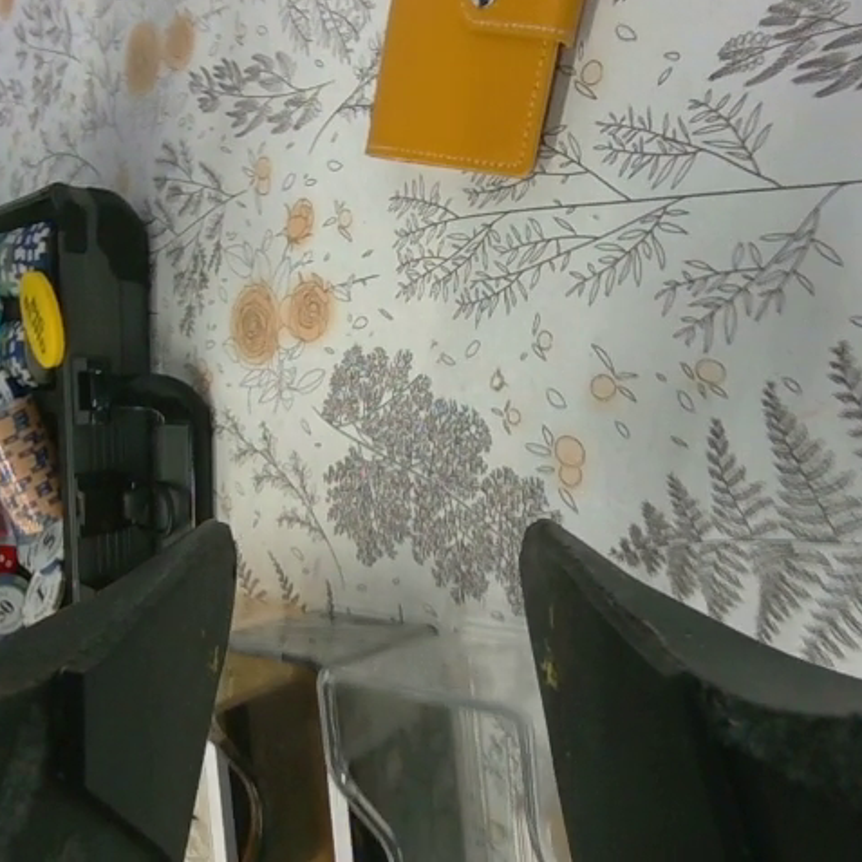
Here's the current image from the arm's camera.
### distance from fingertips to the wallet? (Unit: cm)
17.5 cm

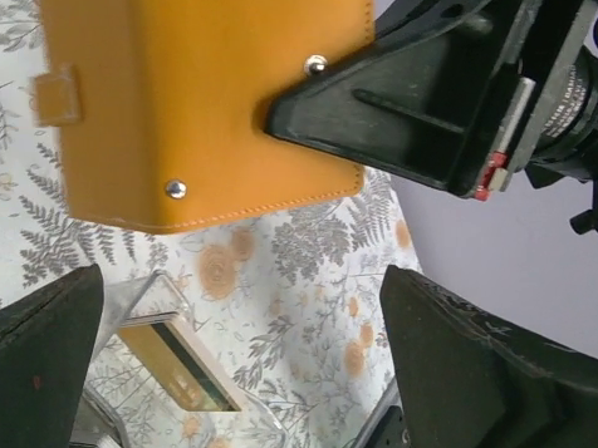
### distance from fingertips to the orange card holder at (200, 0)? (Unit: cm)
9.0 cm

